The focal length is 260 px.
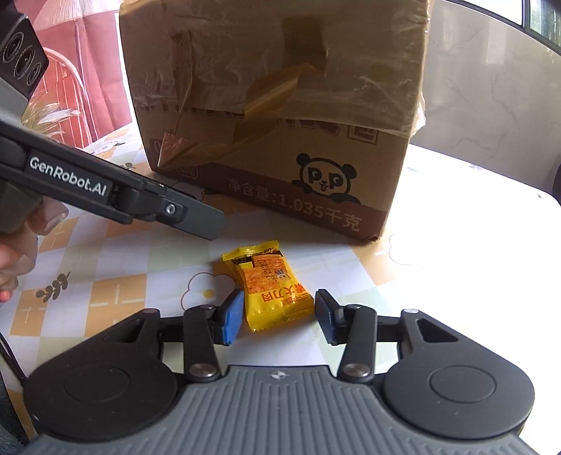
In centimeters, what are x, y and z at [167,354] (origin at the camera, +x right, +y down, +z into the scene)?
(-6.4, 7.2, 12.9)

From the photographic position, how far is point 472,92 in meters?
0.935

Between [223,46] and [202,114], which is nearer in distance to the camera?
[223,46]

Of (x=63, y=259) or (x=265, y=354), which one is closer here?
(x=265, y=354)

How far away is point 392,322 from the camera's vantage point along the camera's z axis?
0.289ft

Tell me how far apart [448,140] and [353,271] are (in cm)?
143.3

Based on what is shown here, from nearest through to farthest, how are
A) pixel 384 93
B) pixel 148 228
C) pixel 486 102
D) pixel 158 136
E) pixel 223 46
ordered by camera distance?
pixel 384 93 < pixel 223 46 < pixel 148 228 < pixel 158 136 < pixel 486 102

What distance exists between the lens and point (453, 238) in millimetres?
204

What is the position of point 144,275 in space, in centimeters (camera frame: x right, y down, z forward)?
(-10.7, 3.6, 18.7)

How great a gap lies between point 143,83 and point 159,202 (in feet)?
0.639

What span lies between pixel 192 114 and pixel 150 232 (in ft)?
0.377

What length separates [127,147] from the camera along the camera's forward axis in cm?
39.1

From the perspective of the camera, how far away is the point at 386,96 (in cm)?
12.8

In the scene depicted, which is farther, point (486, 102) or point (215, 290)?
point (486, 102)

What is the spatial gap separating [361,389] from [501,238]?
0.263 meters

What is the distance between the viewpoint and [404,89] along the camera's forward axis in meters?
0.121

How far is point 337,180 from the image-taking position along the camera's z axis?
184 mm

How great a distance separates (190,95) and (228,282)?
155 mm

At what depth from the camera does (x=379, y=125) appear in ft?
0.466

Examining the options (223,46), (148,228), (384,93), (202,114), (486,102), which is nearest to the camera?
(384,93)

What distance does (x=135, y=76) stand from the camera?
0.214 m

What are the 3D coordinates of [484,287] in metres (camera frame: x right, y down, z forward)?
(0.168, 0.046, 0.161)

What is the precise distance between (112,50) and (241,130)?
56.0 centimetres
